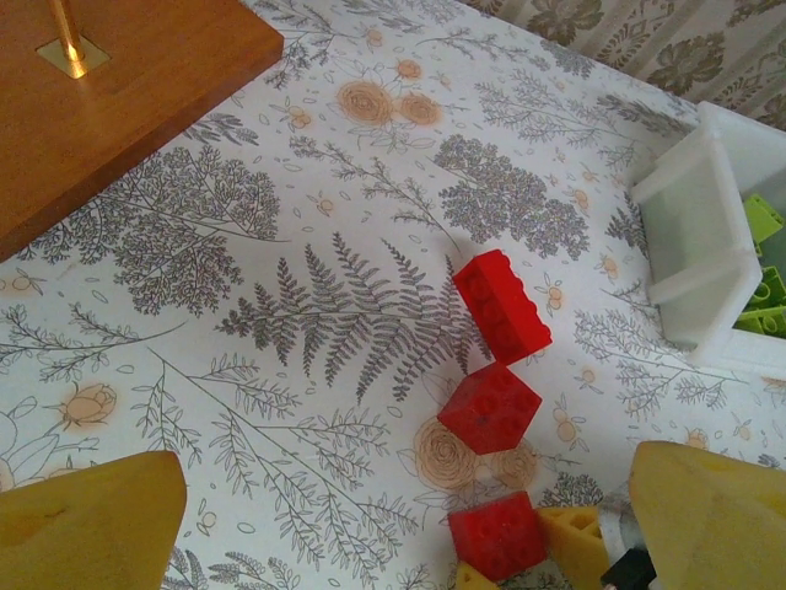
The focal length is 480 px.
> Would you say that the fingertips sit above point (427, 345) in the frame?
no
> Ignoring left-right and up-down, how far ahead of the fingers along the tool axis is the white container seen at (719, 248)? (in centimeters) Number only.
22
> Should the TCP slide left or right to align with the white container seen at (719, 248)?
right
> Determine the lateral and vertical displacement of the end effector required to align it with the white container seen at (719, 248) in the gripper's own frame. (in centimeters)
21 right and 4 down
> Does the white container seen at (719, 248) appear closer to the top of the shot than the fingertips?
yes
